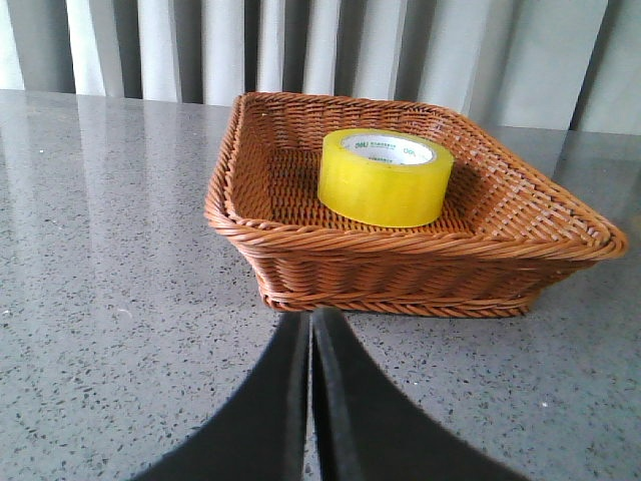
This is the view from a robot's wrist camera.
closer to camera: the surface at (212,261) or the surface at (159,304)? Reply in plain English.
The surface at (159,304), I think.
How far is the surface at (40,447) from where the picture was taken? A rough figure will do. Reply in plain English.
Looks like 215 mm.
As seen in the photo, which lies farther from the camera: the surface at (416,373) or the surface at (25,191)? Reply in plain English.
The surface at (25,191) is more distant.
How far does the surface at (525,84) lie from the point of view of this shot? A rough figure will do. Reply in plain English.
About 771 mm from the camera.
